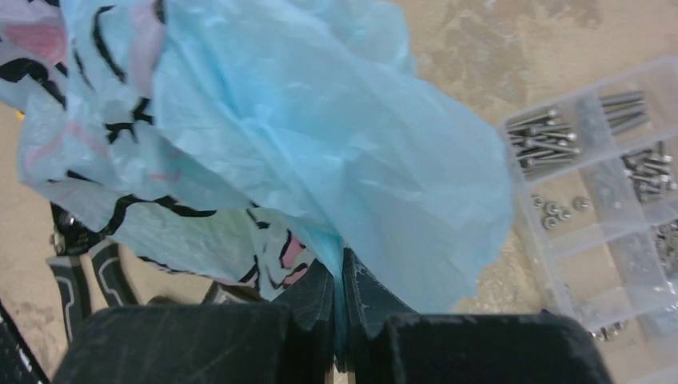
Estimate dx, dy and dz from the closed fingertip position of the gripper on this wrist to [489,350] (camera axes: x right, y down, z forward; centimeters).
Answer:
(1.5, -1.2, -11.7)

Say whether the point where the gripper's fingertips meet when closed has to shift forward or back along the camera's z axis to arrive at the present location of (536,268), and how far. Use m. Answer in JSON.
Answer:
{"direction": "forward", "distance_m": 0.116}

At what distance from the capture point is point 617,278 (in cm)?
26.2

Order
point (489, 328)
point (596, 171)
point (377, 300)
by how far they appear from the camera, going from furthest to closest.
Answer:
point (596, 171) > point (377, 300) > point (489, 328)

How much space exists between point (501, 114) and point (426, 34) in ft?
0.281

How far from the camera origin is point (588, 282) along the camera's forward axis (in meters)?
0.262

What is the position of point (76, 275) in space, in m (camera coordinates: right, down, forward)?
(-0.210, 0.061, 0.268)

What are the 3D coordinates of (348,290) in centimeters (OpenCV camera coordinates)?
(0.1, 2.5, 9.3)

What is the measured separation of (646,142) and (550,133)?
76 millimetres

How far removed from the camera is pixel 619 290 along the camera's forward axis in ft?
0.854

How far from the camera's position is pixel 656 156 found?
25.8 cm

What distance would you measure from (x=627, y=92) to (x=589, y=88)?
1.09 inches

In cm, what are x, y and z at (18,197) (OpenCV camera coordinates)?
(-26.5, 0.0, 27.8)

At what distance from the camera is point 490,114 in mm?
268

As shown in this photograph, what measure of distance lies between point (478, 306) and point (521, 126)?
14.0 centimetres

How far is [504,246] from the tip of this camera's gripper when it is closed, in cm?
17.2

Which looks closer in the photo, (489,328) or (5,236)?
(489,328)

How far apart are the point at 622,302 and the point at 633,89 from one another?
163mm

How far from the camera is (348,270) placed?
10.9 cm

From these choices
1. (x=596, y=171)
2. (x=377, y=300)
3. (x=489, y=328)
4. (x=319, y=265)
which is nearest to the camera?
(x=489, y=328)

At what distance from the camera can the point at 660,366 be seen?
25.5cm

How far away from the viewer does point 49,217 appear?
0.907 ft

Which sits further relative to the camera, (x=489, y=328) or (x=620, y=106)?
(x=620, y=106)

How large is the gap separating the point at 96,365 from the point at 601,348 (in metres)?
0.332

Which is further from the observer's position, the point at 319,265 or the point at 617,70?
the point at 617,70

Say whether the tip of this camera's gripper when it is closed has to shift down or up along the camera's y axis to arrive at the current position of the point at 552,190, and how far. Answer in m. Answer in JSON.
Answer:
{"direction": "up", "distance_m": 0.031}

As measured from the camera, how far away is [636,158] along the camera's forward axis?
10.16 inches
